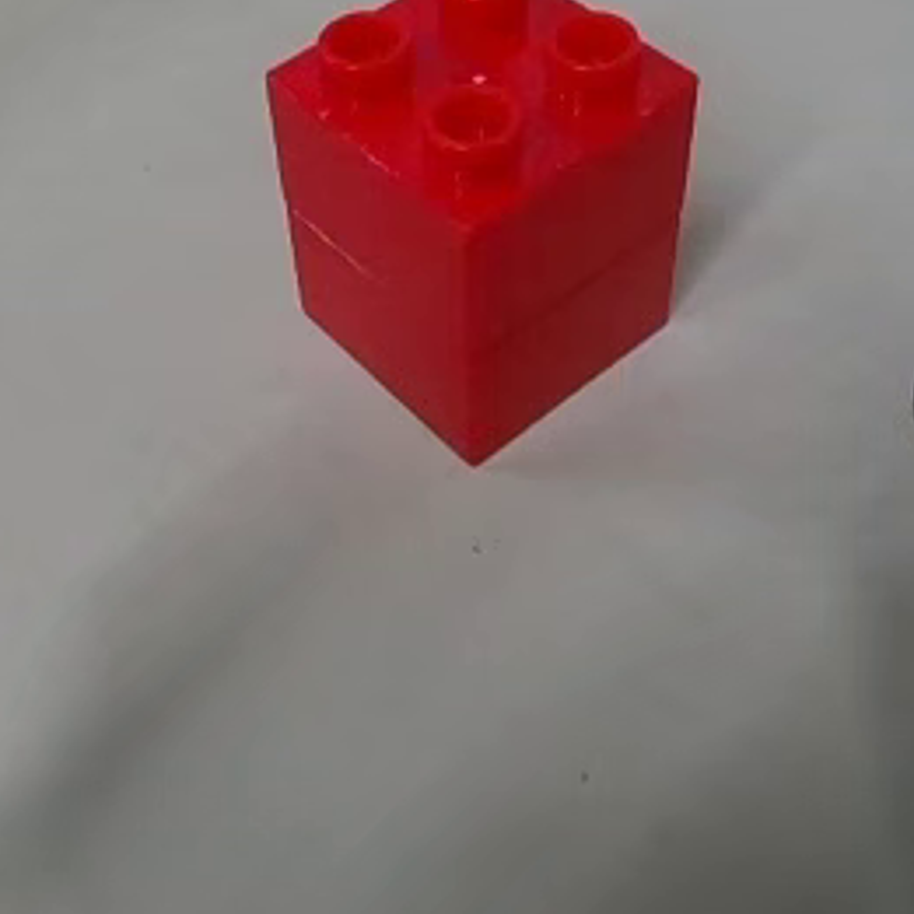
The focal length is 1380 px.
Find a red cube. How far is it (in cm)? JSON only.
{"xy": [485, 134], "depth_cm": 13.1}
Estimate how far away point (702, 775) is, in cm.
11.9
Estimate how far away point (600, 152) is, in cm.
13.1
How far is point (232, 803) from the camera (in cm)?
12.3
